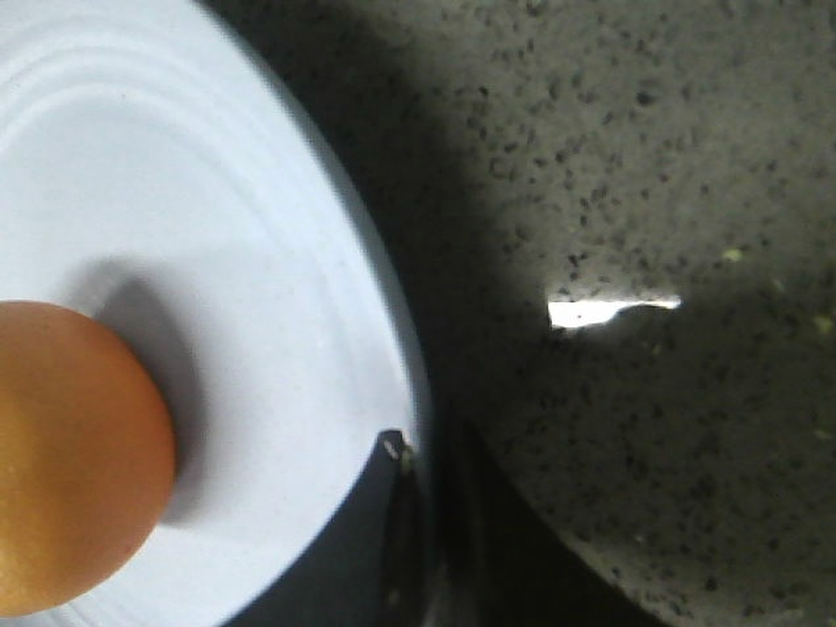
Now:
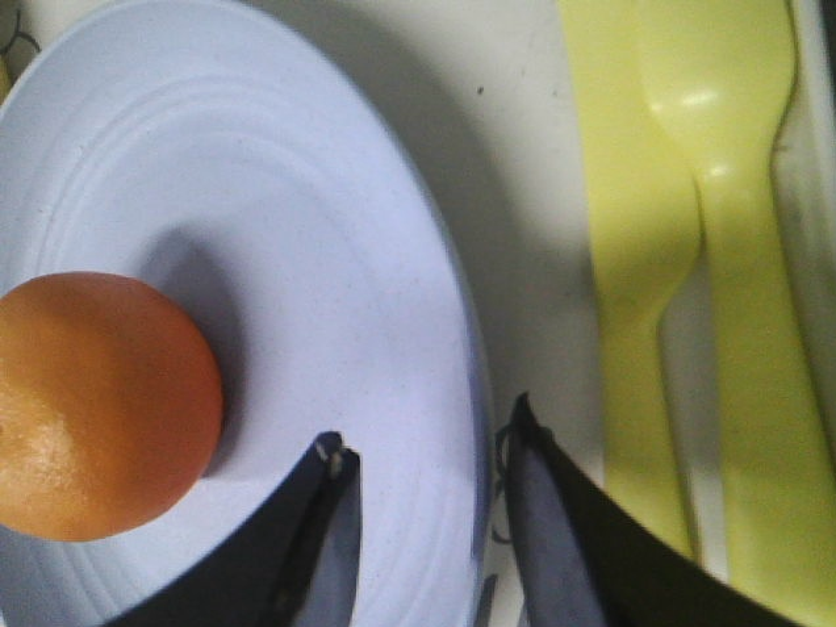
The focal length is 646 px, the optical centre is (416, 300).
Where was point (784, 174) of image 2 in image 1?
out of view
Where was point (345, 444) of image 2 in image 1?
on the gripper
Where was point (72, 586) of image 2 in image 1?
out of view
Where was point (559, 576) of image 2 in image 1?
on the gripper
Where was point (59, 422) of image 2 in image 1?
out of view
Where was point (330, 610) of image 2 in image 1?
on the gripper
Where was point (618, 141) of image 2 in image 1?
out of view
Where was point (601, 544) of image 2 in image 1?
on the gripper
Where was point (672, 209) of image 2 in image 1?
out of view
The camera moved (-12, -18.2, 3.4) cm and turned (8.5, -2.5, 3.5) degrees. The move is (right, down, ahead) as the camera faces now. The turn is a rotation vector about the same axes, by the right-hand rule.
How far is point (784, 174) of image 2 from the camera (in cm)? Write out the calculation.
In image 1: out of view, so can't triangulate
Estimated depth ≈ 11.7 cm
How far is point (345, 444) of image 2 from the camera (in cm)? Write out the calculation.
In image 1: it moves with the camera, so can't triangulate
Estimated depth ≈ 10.5 cm
